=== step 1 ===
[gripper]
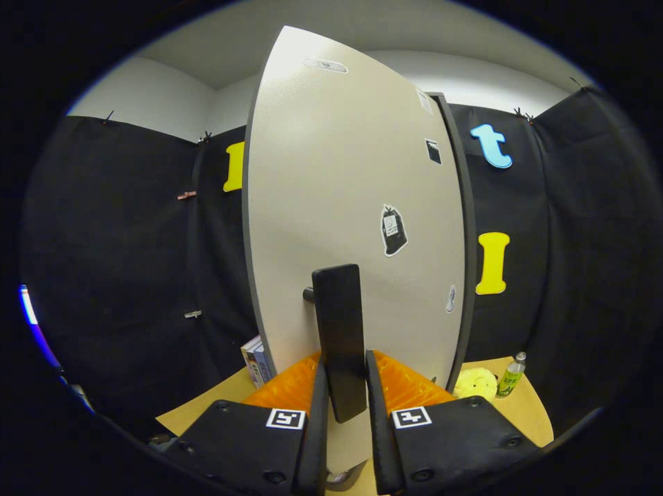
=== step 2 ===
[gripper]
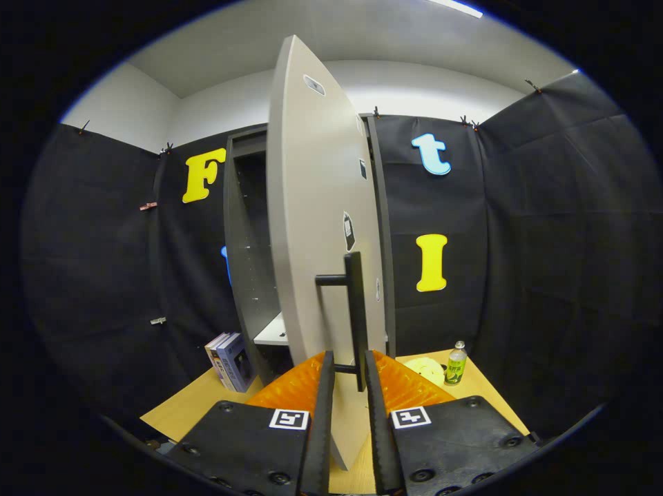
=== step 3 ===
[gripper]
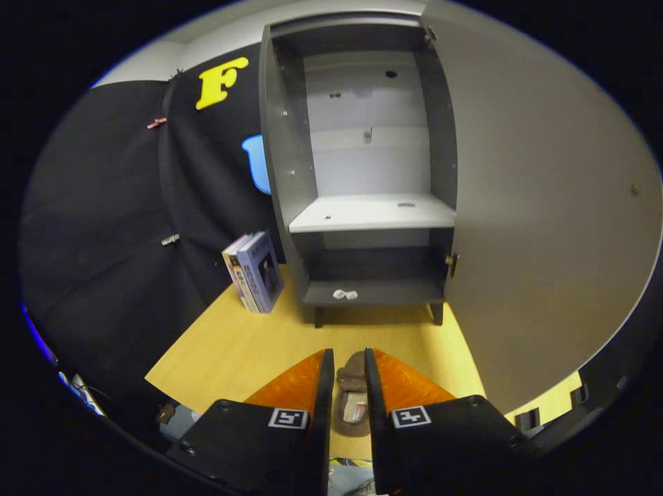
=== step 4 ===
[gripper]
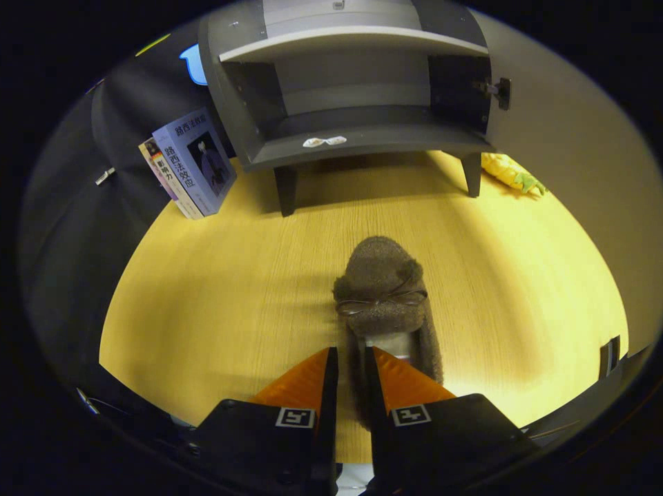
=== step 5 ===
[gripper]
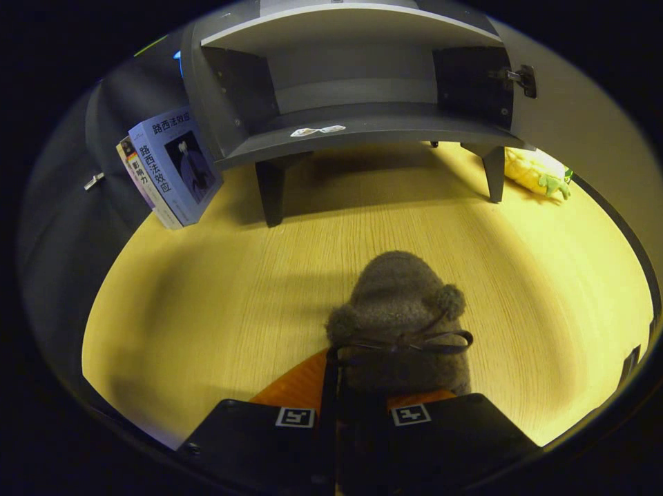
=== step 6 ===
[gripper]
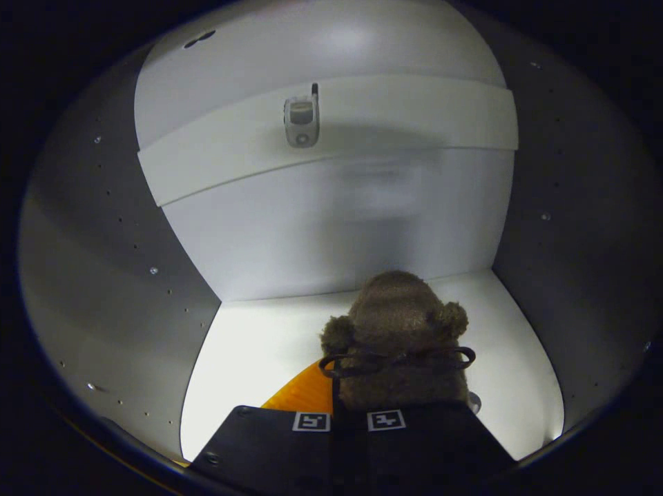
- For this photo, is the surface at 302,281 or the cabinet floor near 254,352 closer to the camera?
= cabinet floor near 254,352
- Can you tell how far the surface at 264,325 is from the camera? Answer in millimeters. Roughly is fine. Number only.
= 215
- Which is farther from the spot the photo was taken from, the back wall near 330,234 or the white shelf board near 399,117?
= back wall
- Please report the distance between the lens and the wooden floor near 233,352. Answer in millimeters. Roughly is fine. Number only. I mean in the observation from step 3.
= 508
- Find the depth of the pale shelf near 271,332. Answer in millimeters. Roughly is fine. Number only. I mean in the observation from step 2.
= 554
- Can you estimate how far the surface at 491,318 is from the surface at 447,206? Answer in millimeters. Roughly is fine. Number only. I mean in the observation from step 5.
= 181
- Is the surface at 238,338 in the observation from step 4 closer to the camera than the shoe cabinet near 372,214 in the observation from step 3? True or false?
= True.
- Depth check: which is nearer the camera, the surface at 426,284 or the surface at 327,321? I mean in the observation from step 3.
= surface at 426,284
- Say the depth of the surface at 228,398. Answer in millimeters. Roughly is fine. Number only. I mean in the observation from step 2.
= 563
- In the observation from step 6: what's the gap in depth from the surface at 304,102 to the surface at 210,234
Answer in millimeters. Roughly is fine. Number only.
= 73
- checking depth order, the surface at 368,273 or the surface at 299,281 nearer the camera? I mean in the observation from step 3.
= surface at 299,281
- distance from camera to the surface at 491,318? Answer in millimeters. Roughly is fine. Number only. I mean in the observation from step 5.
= 165
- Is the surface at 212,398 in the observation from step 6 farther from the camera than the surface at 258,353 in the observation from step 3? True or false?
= False.
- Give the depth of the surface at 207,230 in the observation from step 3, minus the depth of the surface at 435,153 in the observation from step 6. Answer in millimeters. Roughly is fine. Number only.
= 704
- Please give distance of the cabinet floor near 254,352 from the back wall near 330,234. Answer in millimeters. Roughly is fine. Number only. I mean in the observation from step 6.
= 147
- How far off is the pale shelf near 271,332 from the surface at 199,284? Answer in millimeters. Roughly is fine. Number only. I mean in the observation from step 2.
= 540
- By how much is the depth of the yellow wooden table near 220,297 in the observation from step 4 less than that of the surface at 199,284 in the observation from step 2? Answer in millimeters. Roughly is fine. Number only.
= 579
